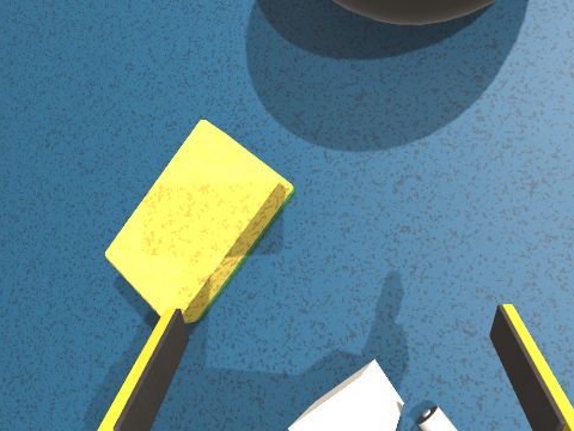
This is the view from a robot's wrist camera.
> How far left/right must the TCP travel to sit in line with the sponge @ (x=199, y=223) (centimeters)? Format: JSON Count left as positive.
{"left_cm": 8.4}
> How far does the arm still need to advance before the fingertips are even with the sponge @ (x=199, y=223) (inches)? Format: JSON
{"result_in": 4.0}
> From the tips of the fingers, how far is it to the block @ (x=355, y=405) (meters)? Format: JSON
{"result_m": 0.069}
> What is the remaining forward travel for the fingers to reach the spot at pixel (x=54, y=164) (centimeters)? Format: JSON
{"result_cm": 19.5}
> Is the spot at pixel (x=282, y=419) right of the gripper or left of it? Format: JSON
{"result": "left"}
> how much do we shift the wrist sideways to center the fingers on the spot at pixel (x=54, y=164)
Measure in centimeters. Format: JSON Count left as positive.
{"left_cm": 23.2}
